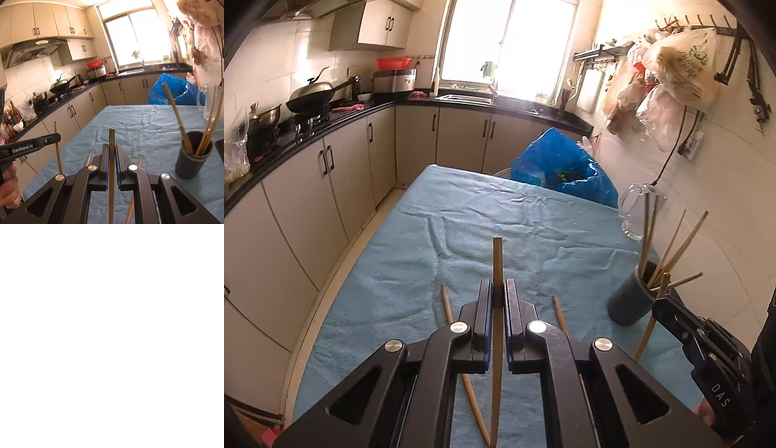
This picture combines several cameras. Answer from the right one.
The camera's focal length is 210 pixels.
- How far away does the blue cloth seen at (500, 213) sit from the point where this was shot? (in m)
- 0.471 metres
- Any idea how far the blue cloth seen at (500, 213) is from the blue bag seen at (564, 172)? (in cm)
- 52.1 centimetres
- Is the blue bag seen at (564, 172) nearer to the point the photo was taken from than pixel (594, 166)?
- no
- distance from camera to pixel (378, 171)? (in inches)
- 51.3 inches
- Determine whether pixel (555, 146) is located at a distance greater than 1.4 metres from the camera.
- no
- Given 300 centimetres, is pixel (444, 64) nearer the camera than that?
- yes
